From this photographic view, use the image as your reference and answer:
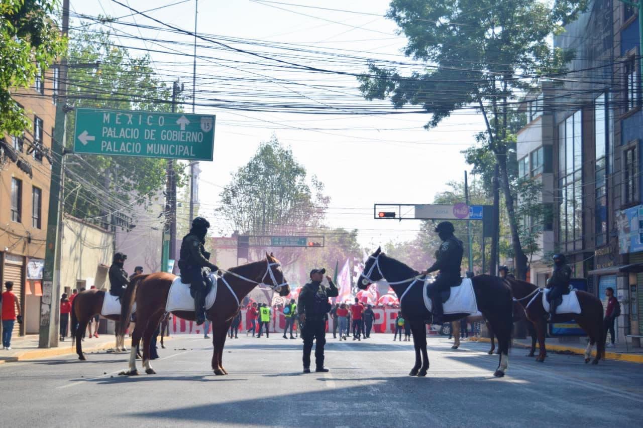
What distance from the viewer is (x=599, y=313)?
784 inches

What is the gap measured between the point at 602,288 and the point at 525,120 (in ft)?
114

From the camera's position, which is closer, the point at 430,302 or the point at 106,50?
the point at 430,302

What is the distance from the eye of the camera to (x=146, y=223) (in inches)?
2581

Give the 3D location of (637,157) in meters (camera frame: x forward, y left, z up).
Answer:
(30.55, -12.09, 2.17)

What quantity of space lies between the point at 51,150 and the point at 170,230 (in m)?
16.6

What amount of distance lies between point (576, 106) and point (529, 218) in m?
17.4

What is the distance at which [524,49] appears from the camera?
37938 millimetres

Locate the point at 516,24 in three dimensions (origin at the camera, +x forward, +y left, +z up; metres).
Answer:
(37.78, -9.22, 9.00)

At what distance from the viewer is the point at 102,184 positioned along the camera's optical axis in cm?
5309

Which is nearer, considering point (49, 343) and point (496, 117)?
point (49, 343)

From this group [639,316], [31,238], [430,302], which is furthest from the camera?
[31,238]

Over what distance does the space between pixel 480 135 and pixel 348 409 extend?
30.0 meters

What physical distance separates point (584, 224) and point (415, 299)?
25413 mm

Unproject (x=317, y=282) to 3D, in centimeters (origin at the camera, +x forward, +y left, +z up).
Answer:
(1562, 7, -135)

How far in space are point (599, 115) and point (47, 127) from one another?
83.4 feet

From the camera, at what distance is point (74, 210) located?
52.0 meters

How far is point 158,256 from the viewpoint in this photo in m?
68.7

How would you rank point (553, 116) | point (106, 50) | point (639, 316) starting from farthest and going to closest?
1. point (106, 50)
2. point (553, 116)
3. point (639, 316)

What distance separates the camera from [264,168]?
76.8m

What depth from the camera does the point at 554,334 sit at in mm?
26250

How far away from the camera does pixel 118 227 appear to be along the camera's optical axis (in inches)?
2290

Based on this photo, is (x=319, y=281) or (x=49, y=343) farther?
(x=49, y=343)
